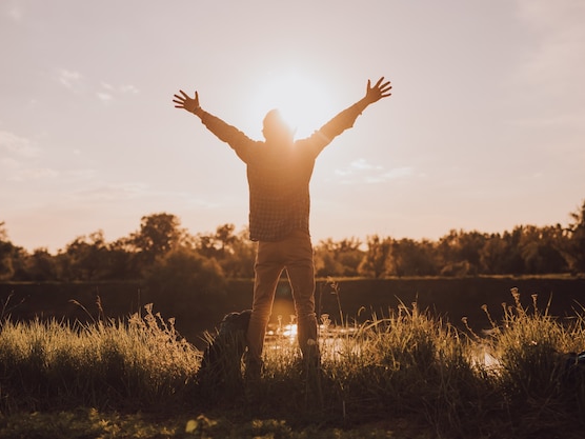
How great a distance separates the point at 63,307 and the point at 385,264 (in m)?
29.8

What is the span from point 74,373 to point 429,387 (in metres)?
3.05

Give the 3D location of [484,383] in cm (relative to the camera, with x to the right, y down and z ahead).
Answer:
(141, 120, 397)

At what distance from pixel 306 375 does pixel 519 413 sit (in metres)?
1.54

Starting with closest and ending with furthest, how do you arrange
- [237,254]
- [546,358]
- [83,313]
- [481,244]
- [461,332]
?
[546,358]
[461,332]
[83,313]
[237,254]
[481,244]

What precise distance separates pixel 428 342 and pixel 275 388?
130 cm

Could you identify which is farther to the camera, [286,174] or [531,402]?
[286,174]

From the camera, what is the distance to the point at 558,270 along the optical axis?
6013 centimetres

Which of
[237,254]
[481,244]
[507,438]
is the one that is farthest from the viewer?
[481,244]

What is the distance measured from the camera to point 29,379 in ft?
15.8

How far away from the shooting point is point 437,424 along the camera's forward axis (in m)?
3.38

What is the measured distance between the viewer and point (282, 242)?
15.6 feet

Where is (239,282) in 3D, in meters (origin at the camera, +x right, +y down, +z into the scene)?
(-4.73, 5.62, 47.91)

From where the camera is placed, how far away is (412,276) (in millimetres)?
52510

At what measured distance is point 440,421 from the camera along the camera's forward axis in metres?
3.51

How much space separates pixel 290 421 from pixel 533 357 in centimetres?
178

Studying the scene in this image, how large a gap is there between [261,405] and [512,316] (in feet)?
7.43

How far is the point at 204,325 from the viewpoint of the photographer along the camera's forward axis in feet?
117

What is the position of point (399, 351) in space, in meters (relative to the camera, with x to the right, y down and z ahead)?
(0.87, 1.07, 4.39)

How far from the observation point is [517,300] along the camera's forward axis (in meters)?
4.37

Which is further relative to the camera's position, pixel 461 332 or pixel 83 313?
pixel 83 313

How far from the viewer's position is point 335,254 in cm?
7941

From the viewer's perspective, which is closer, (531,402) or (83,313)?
(531,402)
